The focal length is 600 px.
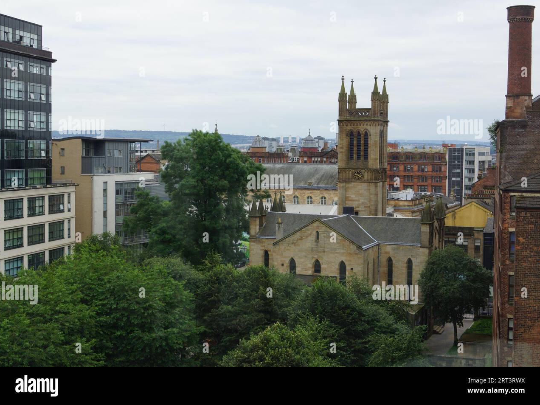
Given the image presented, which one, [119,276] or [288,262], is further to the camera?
[288,262]

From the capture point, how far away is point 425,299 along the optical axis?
54.1 meters

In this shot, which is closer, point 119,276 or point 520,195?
point 520,195

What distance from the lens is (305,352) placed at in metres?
31.5

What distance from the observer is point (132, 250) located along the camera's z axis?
6500 centimetres

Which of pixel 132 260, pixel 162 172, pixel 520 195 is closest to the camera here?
pixel 520 195

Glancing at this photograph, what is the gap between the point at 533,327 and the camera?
1123 inches

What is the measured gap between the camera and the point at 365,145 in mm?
74500

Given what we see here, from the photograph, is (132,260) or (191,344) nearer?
(191,344)

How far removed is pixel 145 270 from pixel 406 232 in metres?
28.5

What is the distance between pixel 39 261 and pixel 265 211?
1001 inches

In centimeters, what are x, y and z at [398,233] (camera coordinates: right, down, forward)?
(1304, 311, 6069)

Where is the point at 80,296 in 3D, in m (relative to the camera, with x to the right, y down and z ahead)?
(-11.33, 5.63, 35.94)

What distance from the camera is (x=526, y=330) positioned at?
28625 millimetres

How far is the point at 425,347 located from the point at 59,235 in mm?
46745

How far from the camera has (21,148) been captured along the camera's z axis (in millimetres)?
67250

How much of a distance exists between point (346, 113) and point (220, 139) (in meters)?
18.1

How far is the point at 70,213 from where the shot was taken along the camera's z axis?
7187 cm

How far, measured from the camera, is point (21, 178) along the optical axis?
6644 centimetres

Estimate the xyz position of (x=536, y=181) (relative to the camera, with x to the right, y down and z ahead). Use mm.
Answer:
(13083, -1031, 29406)

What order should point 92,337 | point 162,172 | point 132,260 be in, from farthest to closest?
point 162,172, point 132,260, point 92,337

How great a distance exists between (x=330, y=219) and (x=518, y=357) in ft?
103

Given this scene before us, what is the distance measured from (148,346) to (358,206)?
44.1m
